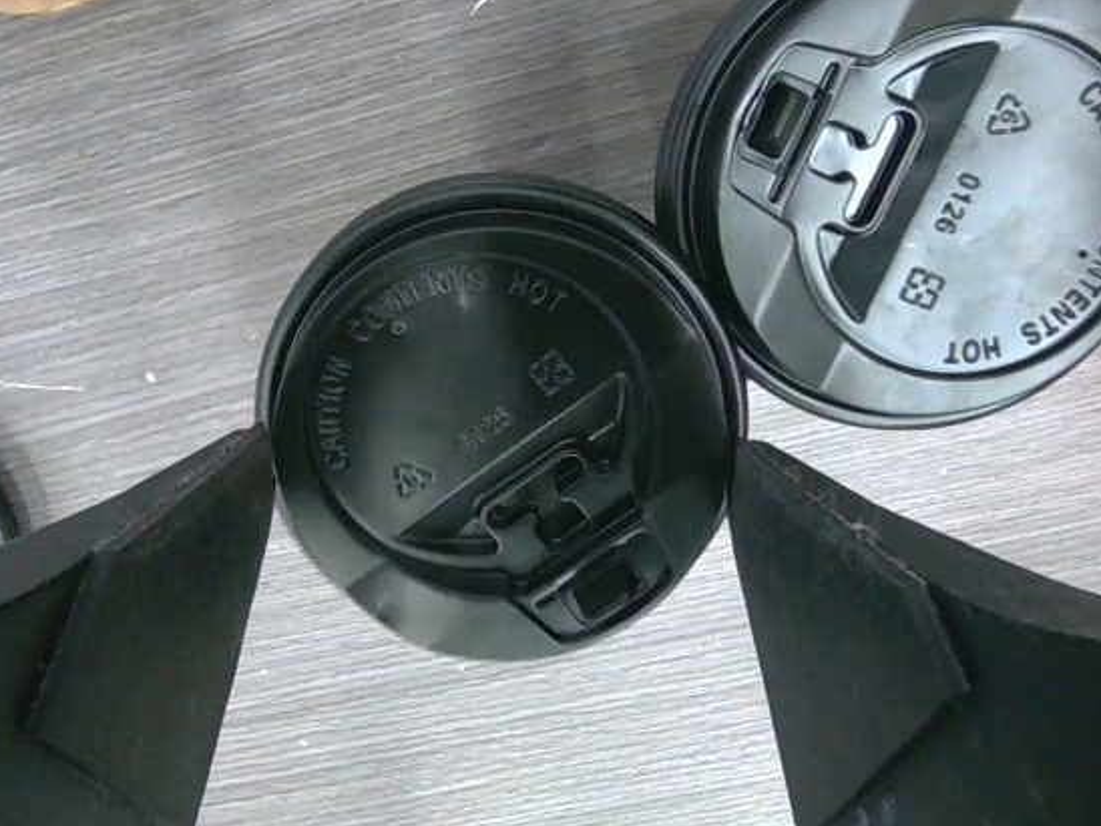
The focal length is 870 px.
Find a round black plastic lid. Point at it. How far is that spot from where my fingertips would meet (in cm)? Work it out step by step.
Where the fingertips would meet: at (497, 455), depth ≈ 14.9 cm
Round black plastic lid: at (503, 384), depth ≈ 14.2 cm
Forward = object depth - fingertip depth = 14.2 - 14.9 = -0.7 cm
Right of the fingertips ≈ 0.1 cm
Down from the fingertips ≈ -1.2 cm
Total distance = √(forward² + right² + down²) = √((-0.7)² + 0.1² + (-1.2)²) = 1.4 cm
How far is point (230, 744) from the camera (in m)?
0.30
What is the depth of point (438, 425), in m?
0.14
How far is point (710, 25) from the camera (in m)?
0.24
